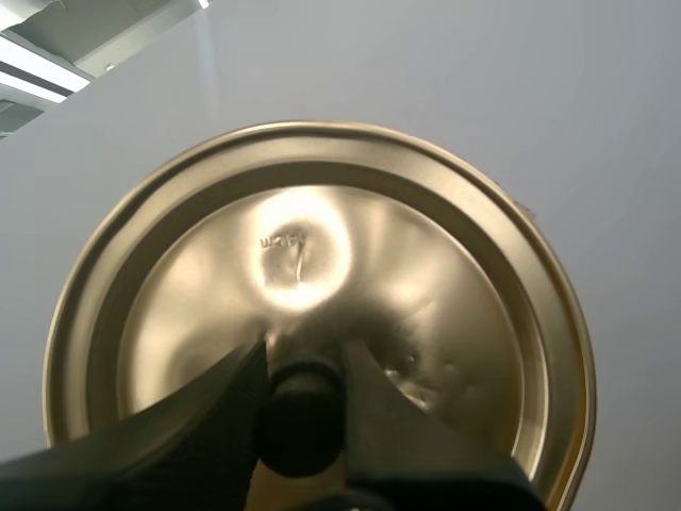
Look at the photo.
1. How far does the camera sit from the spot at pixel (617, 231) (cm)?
Estimated at 36.1 cm.
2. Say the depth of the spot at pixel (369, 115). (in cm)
The camera is 37.5 cm from the spot at pixel (369, 115).
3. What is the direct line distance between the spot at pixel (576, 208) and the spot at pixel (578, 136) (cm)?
Close to 6.4 cm.
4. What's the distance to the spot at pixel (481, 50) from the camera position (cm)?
Around 37.2 cm.
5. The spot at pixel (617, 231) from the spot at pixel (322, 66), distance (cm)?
Best guess: 29.9 cm.
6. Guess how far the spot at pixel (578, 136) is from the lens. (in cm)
Maybe 36.7 cm.
